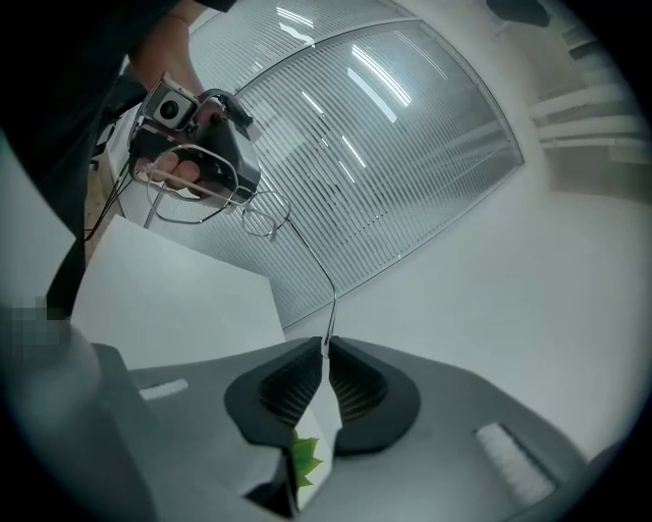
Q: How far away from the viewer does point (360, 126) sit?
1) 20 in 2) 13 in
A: 1)
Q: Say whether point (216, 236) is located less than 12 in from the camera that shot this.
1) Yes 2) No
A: 2)
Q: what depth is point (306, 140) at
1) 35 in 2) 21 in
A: 2)
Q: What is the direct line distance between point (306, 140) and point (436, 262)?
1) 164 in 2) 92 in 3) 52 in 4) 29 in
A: 4)
